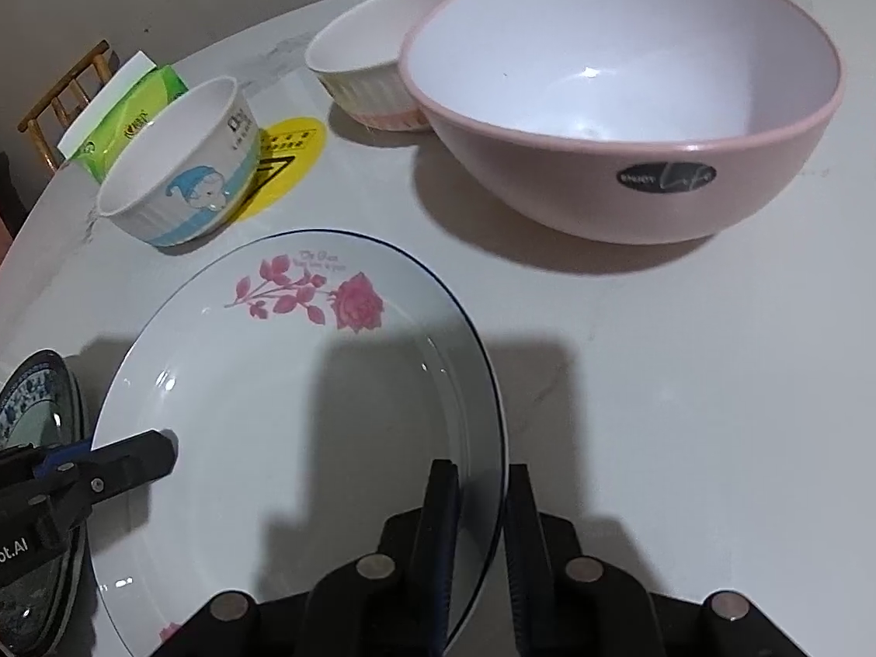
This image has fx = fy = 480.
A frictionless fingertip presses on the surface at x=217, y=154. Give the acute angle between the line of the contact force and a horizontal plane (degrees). Around 8 deg
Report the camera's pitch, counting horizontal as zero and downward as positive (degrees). Around 55 deg
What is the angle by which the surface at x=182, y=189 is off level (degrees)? Around 83 deg
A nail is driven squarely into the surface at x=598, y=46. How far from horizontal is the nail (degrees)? Around 21 deg
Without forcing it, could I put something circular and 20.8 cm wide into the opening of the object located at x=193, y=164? No
